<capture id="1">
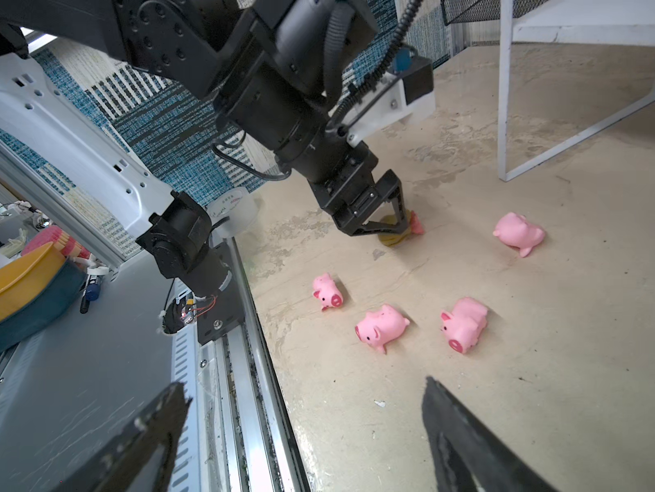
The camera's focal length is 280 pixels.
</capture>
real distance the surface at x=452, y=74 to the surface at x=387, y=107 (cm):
51.3
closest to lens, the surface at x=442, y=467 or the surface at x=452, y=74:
surface at x=442, y=467
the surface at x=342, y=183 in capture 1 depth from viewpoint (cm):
25.9
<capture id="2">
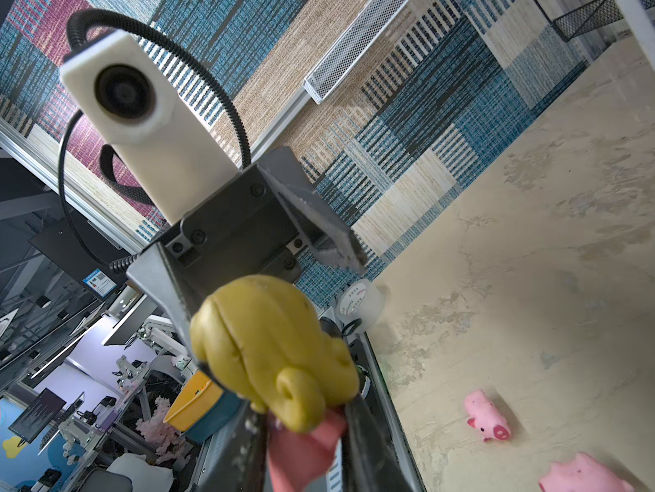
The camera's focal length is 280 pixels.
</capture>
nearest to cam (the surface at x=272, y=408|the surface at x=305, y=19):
surface at x=272, y=408
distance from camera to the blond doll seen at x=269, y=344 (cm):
7.1
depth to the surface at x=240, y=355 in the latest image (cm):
7.0
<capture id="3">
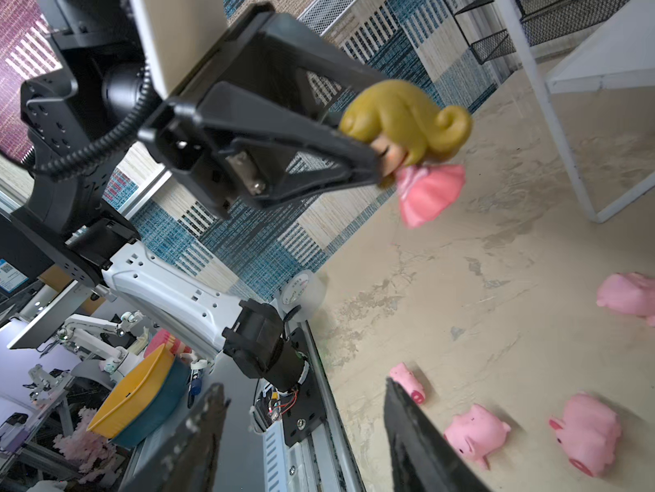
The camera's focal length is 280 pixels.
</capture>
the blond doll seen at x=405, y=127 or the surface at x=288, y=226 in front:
blond doll seen at x=405, y=127
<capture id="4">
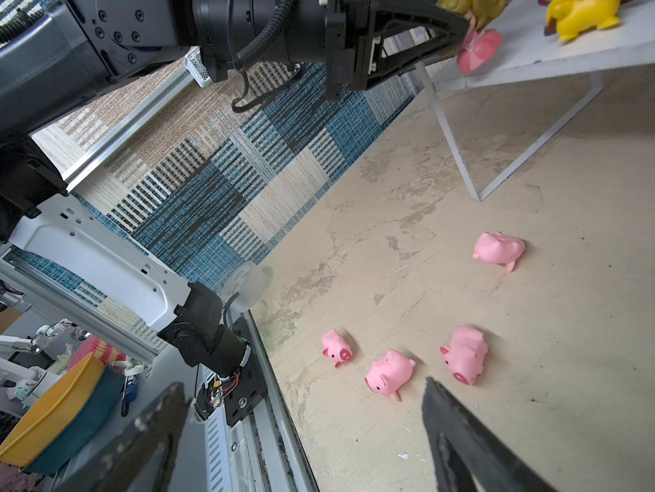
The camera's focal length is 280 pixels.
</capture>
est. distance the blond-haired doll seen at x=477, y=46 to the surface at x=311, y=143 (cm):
56.0
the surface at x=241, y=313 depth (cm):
57.6
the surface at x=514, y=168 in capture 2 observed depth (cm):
55.3
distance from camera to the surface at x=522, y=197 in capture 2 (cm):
48.5
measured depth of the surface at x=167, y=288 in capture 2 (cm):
10.9
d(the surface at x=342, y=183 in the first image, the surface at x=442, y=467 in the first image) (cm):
20.9
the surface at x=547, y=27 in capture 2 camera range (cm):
62.9
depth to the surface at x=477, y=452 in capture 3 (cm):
23.9
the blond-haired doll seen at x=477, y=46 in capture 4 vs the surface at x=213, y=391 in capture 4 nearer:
blond-haired doll seen at x=477, y=46 in capture 4
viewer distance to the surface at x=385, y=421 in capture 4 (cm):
27.5
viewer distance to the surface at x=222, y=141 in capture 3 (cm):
12.1
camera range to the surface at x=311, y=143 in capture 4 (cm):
74.6
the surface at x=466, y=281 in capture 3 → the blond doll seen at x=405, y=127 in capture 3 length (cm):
32.4
